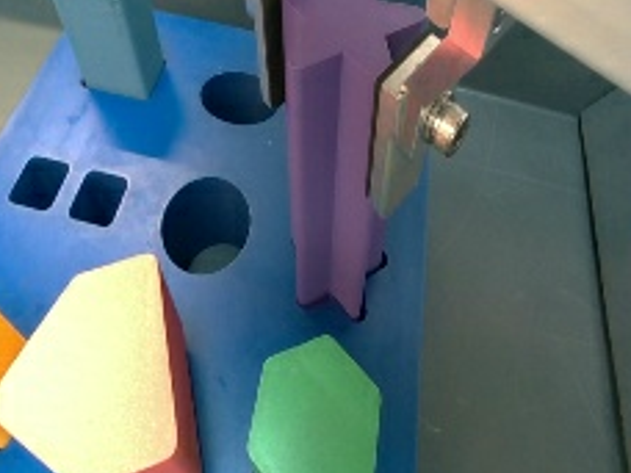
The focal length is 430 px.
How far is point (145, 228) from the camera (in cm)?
20.8
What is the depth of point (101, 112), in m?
0.24
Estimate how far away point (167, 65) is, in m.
0.26
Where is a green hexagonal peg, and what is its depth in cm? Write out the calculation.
Pixel: (314, 443)
Opposite edges: (250, 434), (374, 444)
Size in pixels = √((374 - 250)² + (444 - 434)²) = 124 px
Real size ≈ 3.5 cm
Depth = focal length · real size / size in pixels = 430 · 3.5 / 124 = 12.1 cm
